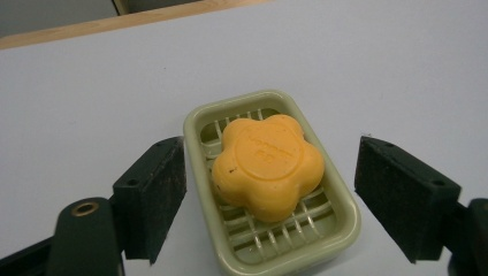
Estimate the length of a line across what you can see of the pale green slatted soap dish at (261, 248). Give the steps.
Actual span ~ 8.4 cm
Opposite edges: (201, 204), (332, 162)
Span in the image = sqrt((332 - 201)**2 + (204 - 162)**2) = 138 px
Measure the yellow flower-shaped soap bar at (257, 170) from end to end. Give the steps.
Actual span ~ 6.3 cm
Opposite edges: (228, 202), (299, 127)
Span in the image = sqrt((299 - 228)**2 + (202 - 127)**2) = 103 px
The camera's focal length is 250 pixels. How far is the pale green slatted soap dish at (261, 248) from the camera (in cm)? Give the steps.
Distance from the camera = focal length * actual span / span in the image = 250 * 8.4 / 138 = 15.2 cm
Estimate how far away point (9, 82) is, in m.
0.247
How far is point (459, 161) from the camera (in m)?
0.194
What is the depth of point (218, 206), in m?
0.149
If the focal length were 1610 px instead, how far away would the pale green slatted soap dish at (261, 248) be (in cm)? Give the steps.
Distance from the camera = focal length * actual span / span in the image = 1610 * 8.4 / 138 = 98.0 cm
